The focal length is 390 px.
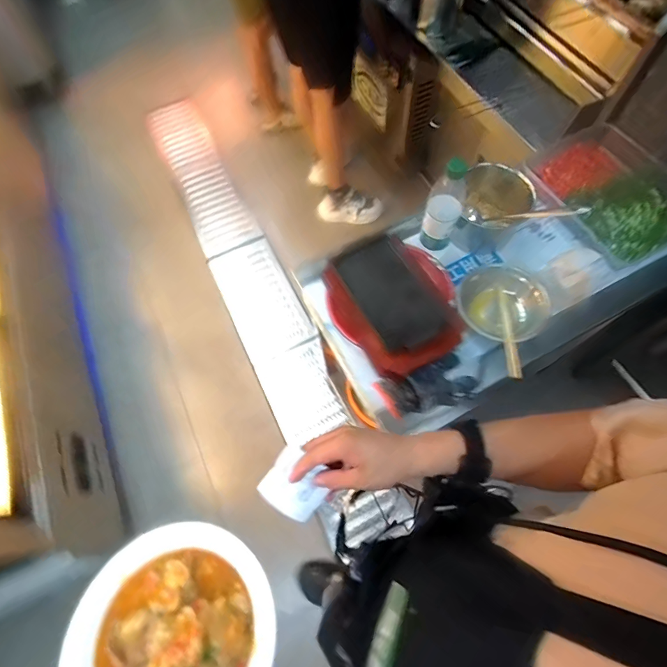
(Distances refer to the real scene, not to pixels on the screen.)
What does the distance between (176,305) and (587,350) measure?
168.7 centimetres

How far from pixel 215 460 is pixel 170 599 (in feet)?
3.652

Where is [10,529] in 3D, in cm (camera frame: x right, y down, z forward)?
(-72.8, 44.3, 87.5)

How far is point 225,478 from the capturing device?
55.89 inches

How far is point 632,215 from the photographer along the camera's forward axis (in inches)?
33.82

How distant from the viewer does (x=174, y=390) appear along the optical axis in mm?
1561

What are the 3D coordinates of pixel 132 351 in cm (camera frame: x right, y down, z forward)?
(-80.6, 7.4, 155.3)

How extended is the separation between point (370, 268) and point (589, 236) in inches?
19.65

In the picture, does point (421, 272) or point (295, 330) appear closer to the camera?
point (421, 272)

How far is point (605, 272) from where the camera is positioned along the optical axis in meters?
0.789

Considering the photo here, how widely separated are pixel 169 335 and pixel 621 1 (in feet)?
5.822

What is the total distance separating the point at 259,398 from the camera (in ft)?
4.974

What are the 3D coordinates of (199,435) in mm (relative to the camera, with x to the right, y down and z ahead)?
(-513, 392, 1489)

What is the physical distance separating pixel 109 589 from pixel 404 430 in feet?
1.542

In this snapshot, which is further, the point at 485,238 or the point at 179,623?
the point at 485,238

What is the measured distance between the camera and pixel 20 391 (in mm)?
1109

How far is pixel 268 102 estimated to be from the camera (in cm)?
215.7

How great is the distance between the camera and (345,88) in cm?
153.0

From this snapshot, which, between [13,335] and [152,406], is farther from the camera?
[152,406]

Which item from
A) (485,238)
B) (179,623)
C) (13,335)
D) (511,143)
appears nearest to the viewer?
(179,623)

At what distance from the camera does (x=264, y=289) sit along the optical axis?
1.783 metres

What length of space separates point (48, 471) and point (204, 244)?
4.044 feet

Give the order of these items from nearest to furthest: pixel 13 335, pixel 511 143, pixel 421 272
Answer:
pixel 421 272, pixel 511 143, pixel 13 335
